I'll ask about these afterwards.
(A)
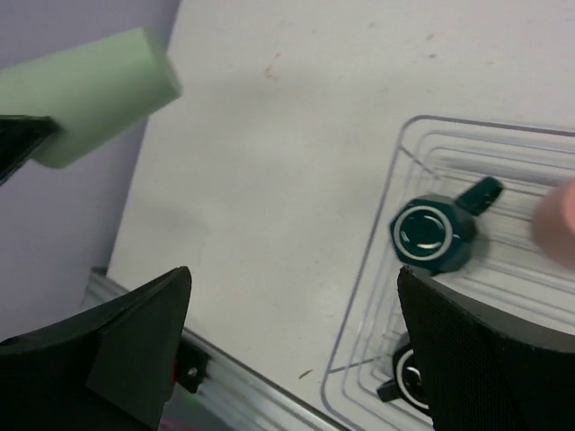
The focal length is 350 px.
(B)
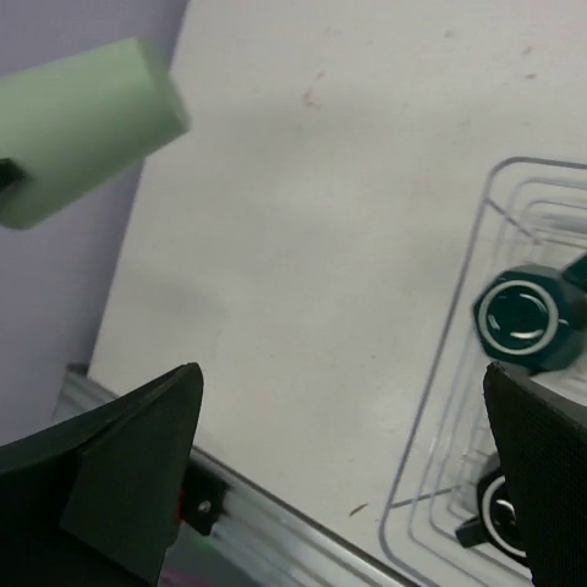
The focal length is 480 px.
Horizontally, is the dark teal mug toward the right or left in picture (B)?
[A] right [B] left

[A] right

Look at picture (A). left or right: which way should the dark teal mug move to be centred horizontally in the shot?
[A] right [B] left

[B] left

